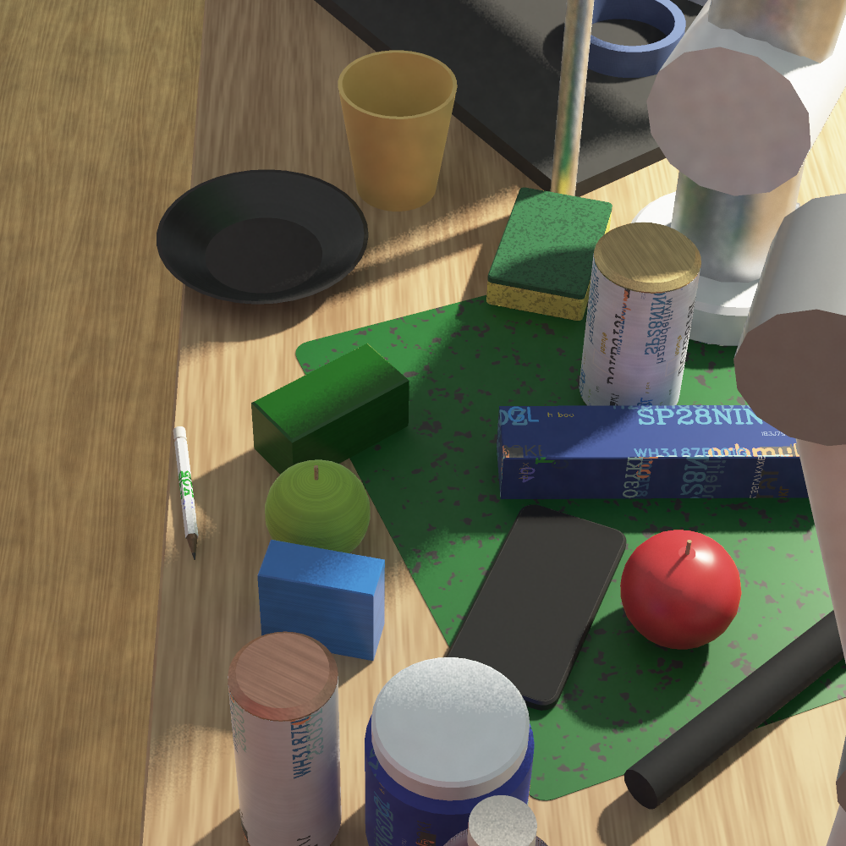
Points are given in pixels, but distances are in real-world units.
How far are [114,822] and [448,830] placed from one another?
3.313 ft

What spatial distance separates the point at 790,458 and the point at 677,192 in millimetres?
215

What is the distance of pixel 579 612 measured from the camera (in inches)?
41.95

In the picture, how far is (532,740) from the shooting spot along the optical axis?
2.996 feet

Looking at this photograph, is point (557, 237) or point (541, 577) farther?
point (557, 237)

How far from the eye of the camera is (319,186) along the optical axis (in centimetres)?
132.5

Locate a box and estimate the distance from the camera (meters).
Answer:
(323,596), 1.016 meters

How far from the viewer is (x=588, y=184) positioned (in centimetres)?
135.3

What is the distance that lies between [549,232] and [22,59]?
1.692 metres

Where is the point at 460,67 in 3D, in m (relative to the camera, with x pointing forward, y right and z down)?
(1.446, 0.030, -0.282)

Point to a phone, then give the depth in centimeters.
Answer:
(541, 601), 107.1 centimeters

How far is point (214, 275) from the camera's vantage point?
1.279m

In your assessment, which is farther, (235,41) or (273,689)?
(235,41)

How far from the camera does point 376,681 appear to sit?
1.038 metres

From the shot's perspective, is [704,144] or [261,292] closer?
[704,144]

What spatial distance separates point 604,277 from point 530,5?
476 millimetres

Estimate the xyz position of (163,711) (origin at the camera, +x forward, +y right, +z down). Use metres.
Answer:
(1.021, -0.145, 0.161)

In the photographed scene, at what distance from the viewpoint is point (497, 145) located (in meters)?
1.388

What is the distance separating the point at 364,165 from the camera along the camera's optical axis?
1.314 meters
